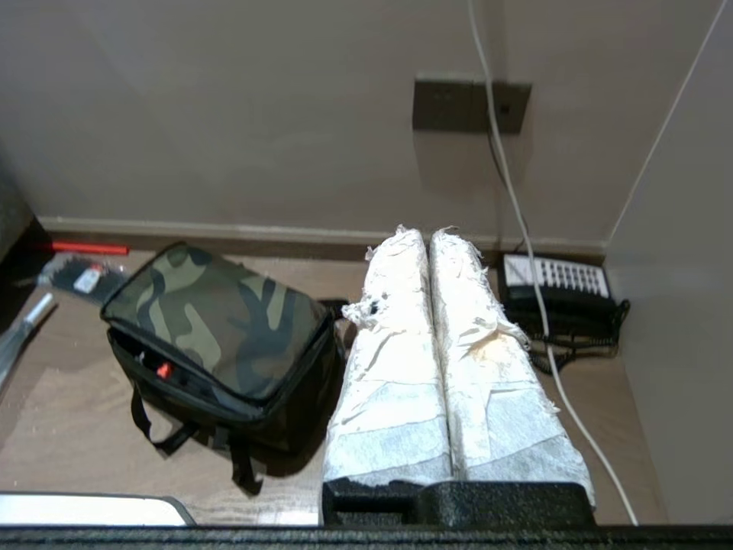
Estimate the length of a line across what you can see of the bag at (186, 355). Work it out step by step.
Physical size ≈ 34.9 cm
Endpoints: (110, 326), (324, 409)
Apparent size = sqrt((324 - 110)^2 + (409 - 326)^2) = 230 px
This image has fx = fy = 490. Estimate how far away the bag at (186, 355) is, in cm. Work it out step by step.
Depth = focal length * physical size / apparent size = 490 * 34.9 / 230 = 74.4 cm
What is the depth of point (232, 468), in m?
0.773
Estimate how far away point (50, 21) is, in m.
0.705
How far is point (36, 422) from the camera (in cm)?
82.0
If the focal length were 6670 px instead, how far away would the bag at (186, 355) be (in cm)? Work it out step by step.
Depth = focal length * physical size / apparent size = 6670 * 34.9 / 230 = 1012.1 cm
